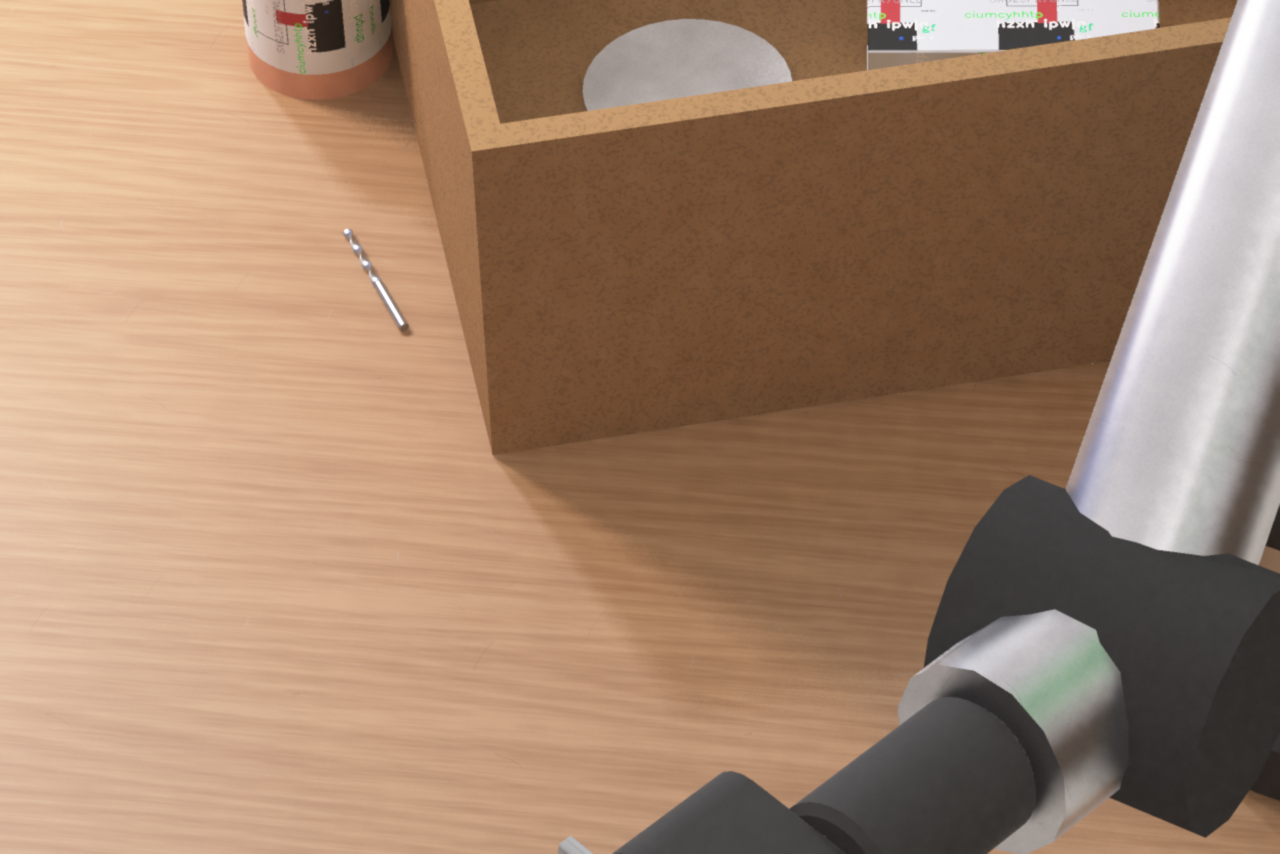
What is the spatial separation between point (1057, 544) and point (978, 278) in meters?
0.535

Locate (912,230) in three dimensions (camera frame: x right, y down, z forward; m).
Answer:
(0.112, -0.081, 2.204)

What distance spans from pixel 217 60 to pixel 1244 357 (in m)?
0.825

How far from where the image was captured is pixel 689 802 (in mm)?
1638

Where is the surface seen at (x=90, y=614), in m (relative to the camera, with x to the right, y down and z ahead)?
(-0.224, 0.076, 2.191)

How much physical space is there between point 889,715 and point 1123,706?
0.461m

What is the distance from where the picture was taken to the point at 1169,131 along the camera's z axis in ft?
7.192

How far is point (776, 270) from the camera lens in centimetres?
220.5

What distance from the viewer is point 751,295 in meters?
2.212

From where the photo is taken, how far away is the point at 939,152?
217.6cm

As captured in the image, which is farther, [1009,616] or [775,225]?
[775,225]

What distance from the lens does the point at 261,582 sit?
2201 mm

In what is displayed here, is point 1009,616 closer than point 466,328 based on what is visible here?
Yes

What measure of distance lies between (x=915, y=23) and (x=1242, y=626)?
0.706 meters

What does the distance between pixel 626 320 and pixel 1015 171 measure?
171 millimetres

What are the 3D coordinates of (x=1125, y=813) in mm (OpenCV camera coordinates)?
(189, 151, 2098)

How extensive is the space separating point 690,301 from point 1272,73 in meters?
0.502

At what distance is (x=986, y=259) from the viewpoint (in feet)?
7.294

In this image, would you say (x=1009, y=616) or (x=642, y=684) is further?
(x=642, y=684)

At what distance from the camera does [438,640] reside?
2.175 meters

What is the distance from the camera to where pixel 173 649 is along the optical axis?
2176mm
